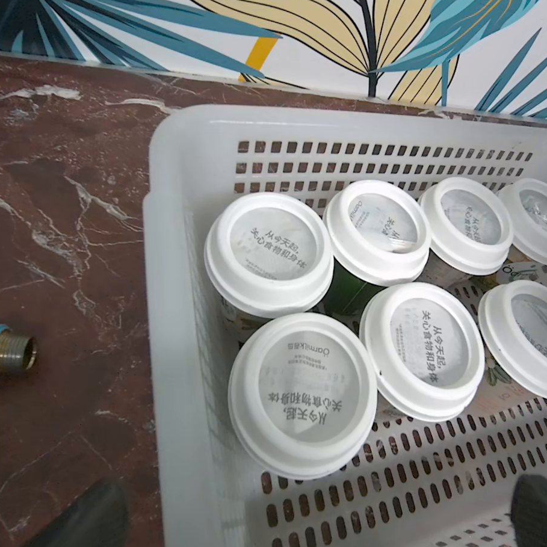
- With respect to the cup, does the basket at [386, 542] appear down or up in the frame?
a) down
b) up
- a
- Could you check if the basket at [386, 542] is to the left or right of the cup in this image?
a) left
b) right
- b
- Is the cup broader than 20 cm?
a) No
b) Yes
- a
